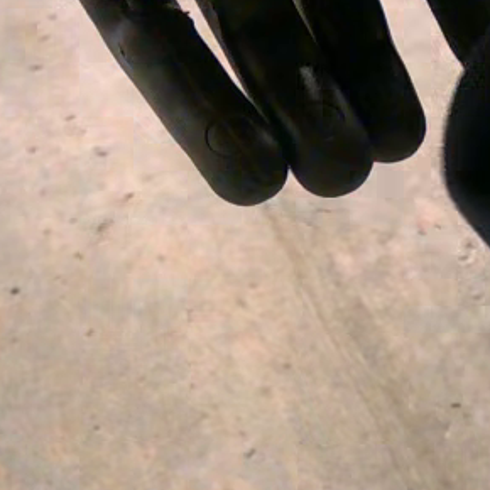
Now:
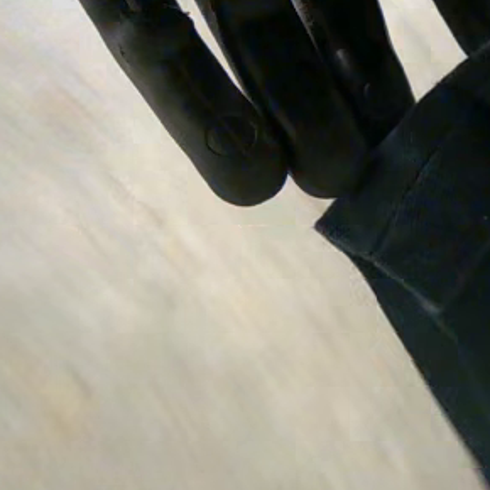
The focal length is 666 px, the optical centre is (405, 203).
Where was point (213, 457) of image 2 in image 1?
[128, 379]
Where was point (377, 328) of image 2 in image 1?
[285, 298]
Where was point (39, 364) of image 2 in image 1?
out of view
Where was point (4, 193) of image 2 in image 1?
out of view
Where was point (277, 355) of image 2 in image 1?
[197, 304]
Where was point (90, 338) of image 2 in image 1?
[31, 259]
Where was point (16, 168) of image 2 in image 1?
out of view
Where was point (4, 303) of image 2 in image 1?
out of view
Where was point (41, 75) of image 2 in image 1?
[14, 1]
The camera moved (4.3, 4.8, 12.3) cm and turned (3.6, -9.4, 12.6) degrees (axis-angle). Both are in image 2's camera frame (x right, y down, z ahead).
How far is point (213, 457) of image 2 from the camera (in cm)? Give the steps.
Match in image 1: (128, 379)
Lens distortion: small
Without the rotation = (128, 379) rotated by (-3.6, 9.4, -12.6) degrees = (291, 458)
Shift in x = 291 - 213 = 78 px
Pixels from centre = 291 - 405 = -114 px
Depth = (focal length * move right - pixels from centre * move ahead) / shift = (666 * 4.3 - (-114) * 12.3) / 78 = (2863.8 - (-1402.2)) / 78 = 4266 / 78 = 54.7 cm
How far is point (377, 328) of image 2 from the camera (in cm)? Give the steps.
Match in image 1: (285, 298)
Lens distortion: small
Without the rotation = (285, 298) rotated by (-3.6, 9.4, -12.6) degrees = (422, 351)
Shift in x = 422 - 377 = 45 px
Pixels from centre = 422 - 405 = 17 px
Depth = (focal length * move right - pixels from centre * move ahead) / shift = (666 * 4.3 - 17 * 12.3) / 45 = (2863.8 - 209.1) / 45 = 2654.7 / 45 = 59.0 cm
